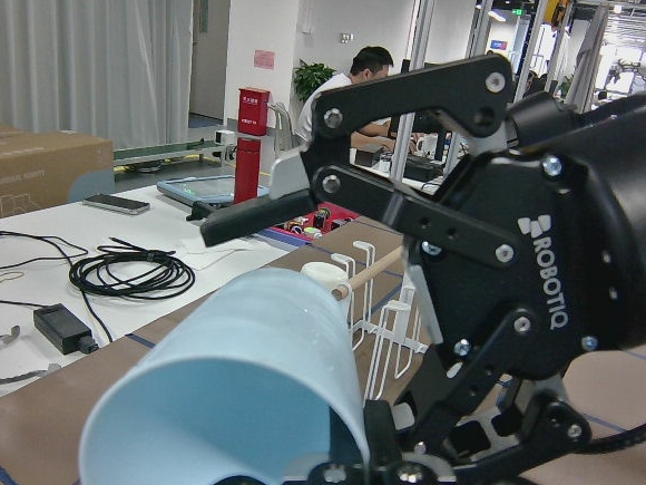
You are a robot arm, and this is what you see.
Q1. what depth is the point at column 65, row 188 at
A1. ~295.7 centimeters

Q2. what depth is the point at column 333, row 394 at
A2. ~12.9 centimeters

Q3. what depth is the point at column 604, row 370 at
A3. ~79.5 centimeters

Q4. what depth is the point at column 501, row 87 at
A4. ~15.4 centimeters

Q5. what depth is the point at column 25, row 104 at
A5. ~347.1 centimeters

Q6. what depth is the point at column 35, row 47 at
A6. ~341.8 centimeters

